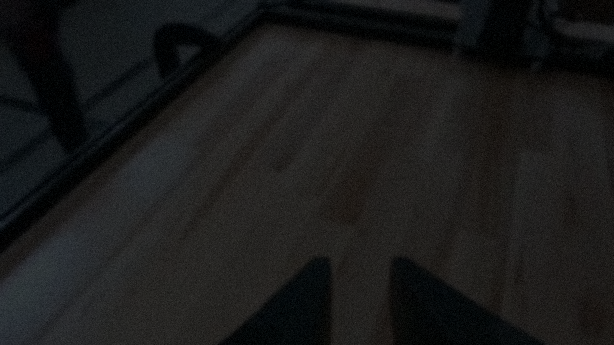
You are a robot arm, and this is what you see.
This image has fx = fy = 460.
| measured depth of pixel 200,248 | 0.397 m |
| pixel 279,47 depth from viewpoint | 0.691 m |
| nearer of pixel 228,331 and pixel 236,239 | pixel 228,331 |
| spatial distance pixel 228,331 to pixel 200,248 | 0.088 m |
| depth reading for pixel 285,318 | 0.072 m |
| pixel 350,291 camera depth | 0.358 m |
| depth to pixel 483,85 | 0.597 m |
